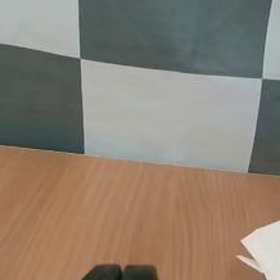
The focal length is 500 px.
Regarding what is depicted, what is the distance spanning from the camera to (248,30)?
0.399 meters

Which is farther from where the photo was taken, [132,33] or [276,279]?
[132,33]

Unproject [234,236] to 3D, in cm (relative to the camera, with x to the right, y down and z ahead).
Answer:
(6.9, 7.1, 36.1)

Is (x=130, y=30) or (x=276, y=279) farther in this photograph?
(x=130, y=30)

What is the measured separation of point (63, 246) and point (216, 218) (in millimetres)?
117

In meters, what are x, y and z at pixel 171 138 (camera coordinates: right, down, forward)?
(0.029, -0.001, 0.447)

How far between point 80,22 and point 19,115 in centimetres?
10.8

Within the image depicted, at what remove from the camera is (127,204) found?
0.393 metres

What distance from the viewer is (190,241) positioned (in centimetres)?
35.5

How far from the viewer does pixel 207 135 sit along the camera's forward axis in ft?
1.441

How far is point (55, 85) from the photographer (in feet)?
1.463

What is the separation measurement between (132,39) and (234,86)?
9.3 cm

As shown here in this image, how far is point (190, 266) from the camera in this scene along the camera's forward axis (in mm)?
332

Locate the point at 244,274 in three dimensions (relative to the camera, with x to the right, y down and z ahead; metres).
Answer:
(0.070, 0.089, 0.326)

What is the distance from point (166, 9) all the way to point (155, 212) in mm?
160

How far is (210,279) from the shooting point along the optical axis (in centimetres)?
32.1

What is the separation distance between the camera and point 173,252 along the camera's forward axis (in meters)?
0.344

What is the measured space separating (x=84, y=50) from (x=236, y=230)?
194 millimetres

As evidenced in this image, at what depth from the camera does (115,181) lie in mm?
424

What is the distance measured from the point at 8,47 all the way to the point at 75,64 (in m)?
0.059
